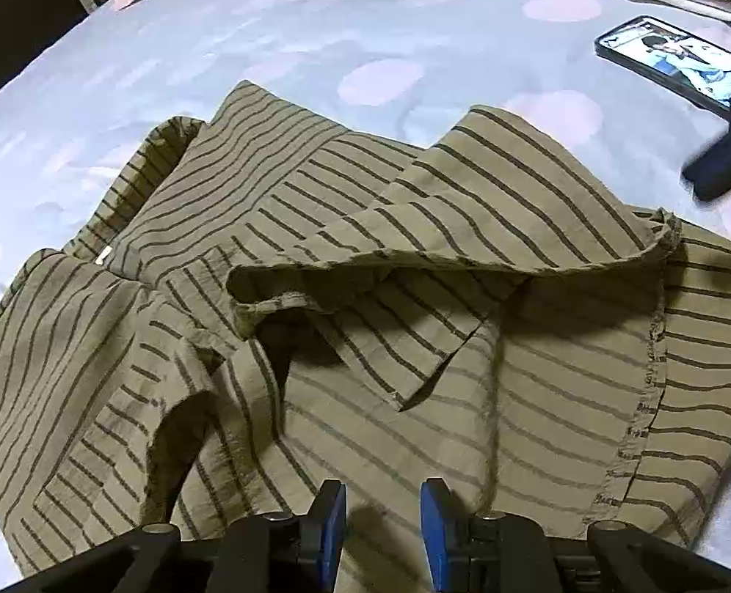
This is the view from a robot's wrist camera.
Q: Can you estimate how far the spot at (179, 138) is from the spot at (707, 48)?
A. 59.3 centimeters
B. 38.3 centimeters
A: B
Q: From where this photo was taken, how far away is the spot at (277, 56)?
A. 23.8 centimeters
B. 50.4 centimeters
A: B
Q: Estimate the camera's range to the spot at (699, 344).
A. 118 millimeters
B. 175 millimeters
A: B
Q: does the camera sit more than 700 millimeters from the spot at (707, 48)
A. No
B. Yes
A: A
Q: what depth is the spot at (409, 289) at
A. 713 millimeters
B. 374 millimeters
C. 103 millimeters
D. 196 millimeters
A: D
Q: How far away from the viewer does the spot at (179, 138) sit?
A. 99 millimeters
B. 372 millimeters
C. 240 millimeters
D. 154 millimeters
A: B
